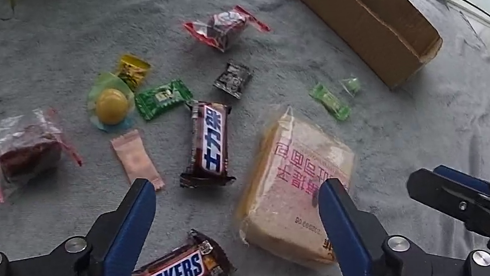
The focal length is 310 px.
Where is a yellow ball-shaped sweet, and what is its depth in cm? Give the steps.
Location: (111, 104)
Endpoints: (112, 88), (112, 125)
Size in the image = 125 − 88 = 37 px
Physical size ≈ 2.8 cm
Distance from the camera = focal length × physical size / size in the image = 310 × 2.8 / 37 = 23.5 cm
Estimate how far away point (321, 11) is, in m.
0.400
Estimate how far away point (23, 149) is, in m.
0.159
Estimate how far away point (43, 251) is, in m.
0.153
